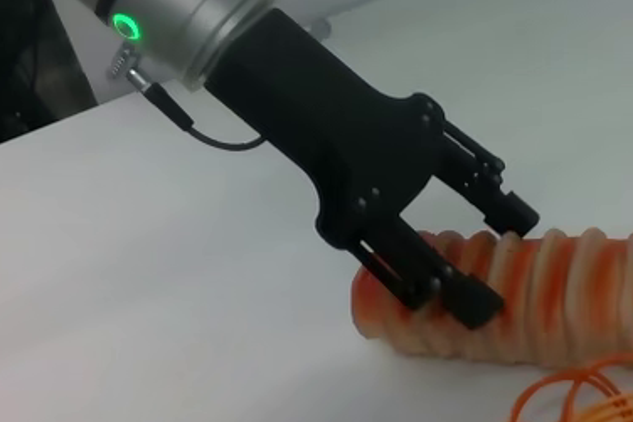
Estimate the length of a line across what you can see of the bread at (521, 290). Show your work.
Real size ≈ 5.4 cm
Opposite edges: (519, 238), (524, 364)
Apparent size = sqrt((524 - 519)^2 + (364 - 238)^2) = 126 px
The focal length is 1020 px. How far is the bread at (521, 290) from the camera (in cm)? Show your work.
Distance from the camera = focal length * real size / apparent size = 1020 * 5.4 / 126 = 43.7 cm
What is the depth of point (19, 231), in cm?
68.5
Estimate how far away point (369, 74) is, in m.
0.78
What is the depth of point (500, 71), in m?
0.72
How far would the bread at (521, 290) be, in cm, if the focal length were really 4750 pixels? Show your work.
Distance from the camera = focal length * real size / apparent size = 4750 * 5.4 / 126 = 203.6 cm
